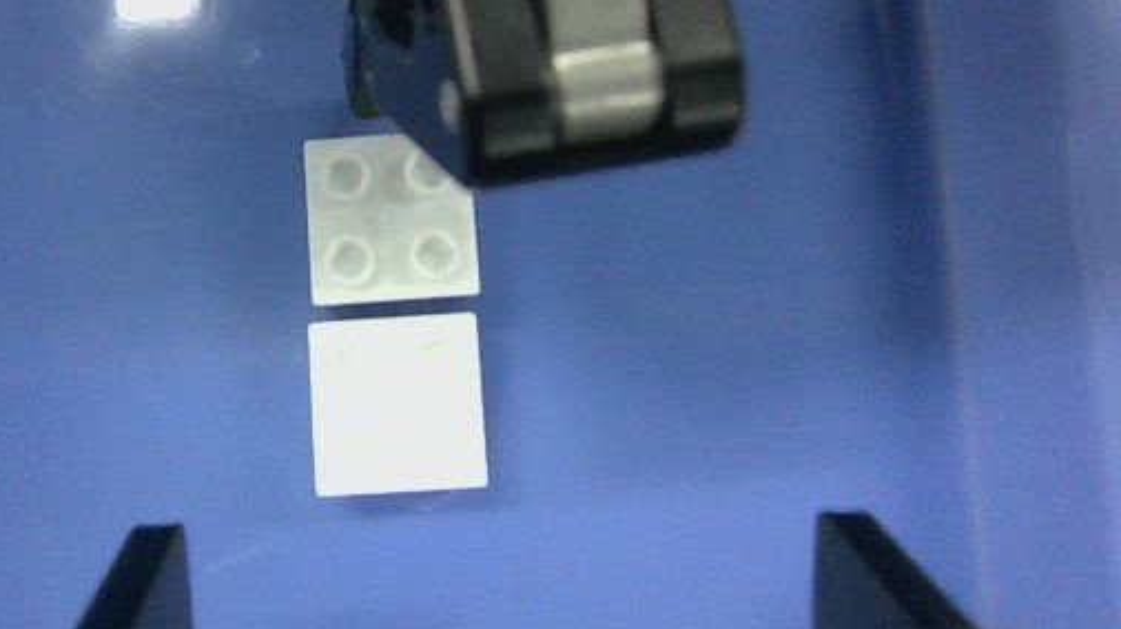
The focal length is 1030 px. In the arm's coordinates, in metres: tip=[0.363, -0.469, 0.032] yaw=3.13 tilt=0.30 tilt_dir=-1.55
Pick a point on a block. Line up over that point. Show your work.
Block: pixel (397, 384)
Spot straight below the gripper: (482, 503)
Error right in the picture ≈ -0.016 m
Error up in the picture ≈ 0.024 m
Picture right, in the arm's axes = (cos(yaw), sin(yaw)) = (cos(3.13), sin(3.13)) = (-1.000, 0.012)
Picture up, in the arm's axes = (-sin(yaw), cos(yaw)) = (-0.012, -1.000)
Move = error right × picture right + error up × picture up = -0.016 × (-1.000, 0.012) + 0.024 × (-0.012, -1.000) = (0.016, -0.024) m
New position = tip + move = (0.363, -0.469) + (0.016, -0.024) = (0.379, -0.493) m
Length of the move = √(0.016² + (-0.024)²) = 0.029 m
Already lined up (within 0.02 m)? 0.029 ≥ 0.02, so no
